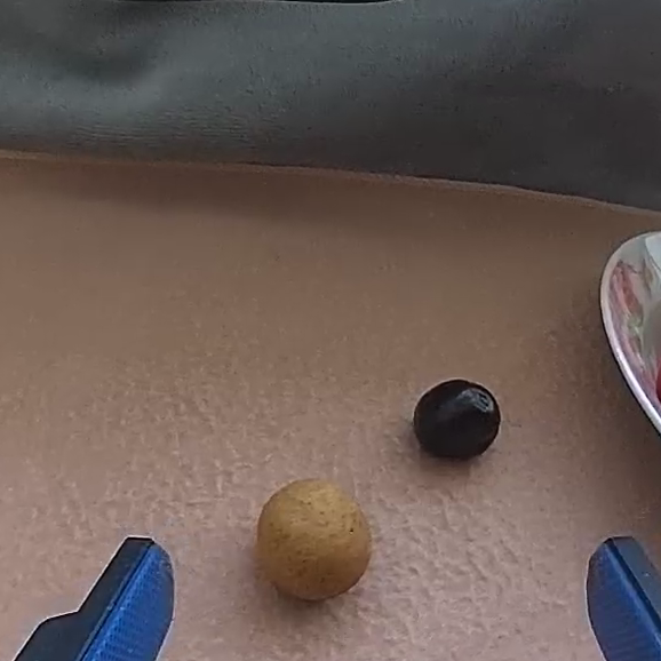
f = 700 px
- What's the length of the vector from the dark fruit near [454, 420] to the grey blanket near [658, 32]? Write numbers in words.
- seventeen centimetres
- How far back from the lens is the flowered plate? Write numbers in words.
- twenty-seven centimetres
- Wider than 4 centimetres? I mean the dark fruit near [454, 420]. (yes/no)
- no
